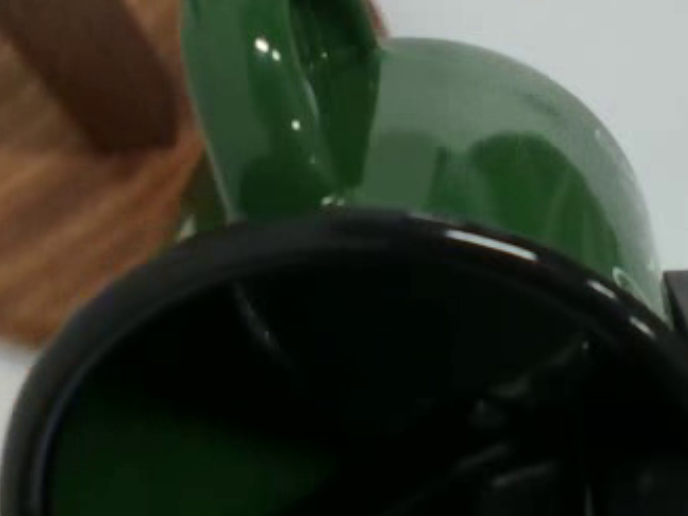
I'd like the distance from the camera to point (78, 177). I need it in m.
0.350 m
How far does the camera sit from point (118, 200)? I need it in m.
0.346 m
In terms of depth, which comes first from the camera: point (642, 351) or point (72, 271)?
point (642, 351)
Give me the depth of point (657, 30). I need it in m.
0.377 m
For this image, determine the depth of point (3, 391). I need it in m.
0.348 m
